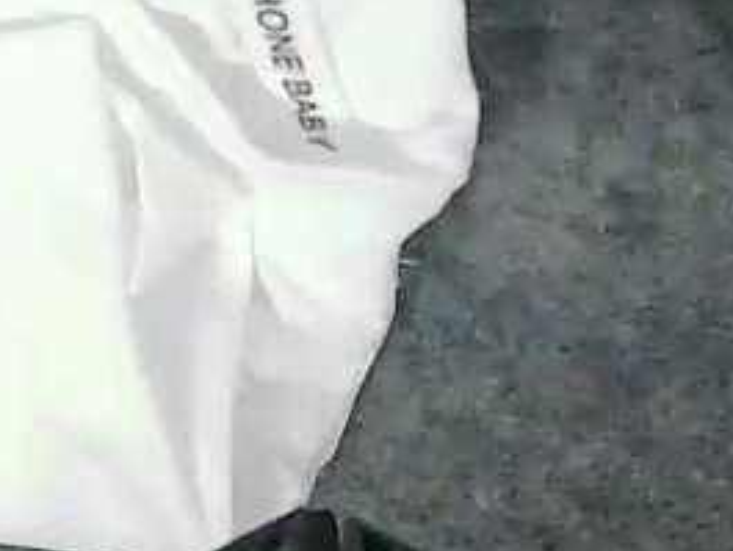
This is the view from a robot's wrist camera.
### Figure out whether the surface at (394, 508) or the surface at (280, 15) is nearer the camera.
surface at (280, 15)

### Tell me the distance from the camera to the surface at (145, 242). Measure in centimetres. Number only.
19.2

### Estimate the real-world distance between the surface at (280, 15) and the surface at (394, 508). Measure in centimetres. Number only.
9.0

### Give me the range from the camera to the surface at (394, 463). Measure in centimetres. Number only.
21.4

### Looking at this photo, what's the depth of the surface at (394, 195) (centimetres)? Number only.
18.5

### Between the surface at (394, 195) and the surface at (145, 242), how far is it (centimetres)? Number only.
3.9

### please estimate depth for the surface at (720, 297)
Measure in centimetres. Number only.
20.0

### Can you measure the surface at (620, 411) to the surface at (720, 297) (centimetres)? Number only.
2.5

